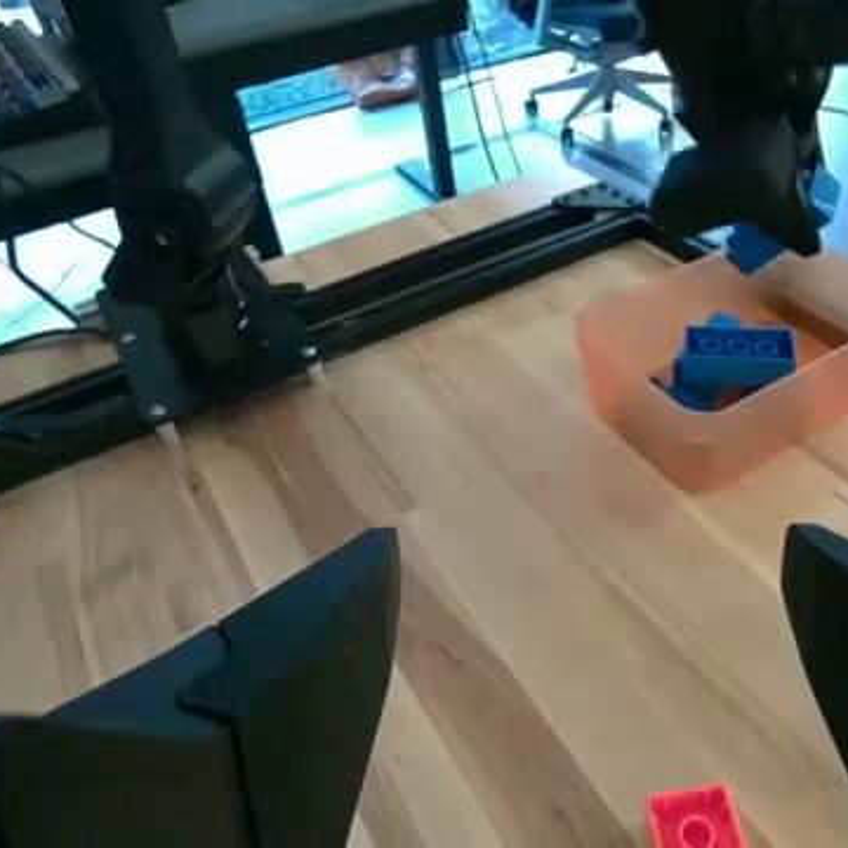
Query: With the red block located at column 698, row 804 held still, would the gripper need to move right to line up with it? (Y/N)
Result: Y.
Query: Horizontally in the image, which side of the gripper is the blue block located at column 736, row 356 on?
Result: Right.
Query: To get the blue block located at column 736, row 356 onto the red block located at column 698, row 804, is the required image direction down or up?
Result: Down.
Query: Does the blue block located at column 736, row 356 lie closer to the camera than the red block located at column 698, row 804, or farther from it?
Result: Farther.
